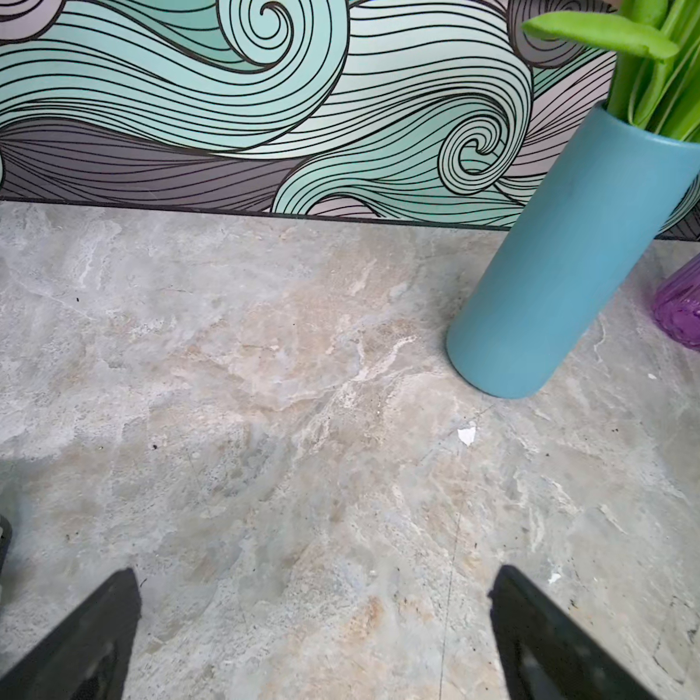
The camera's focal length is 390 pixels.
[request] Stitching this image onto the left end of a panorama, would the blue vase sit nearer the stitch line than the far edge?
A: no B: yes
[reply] B: yes
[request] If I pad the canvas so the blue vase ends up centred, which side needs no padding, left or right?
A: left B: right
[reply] A: left
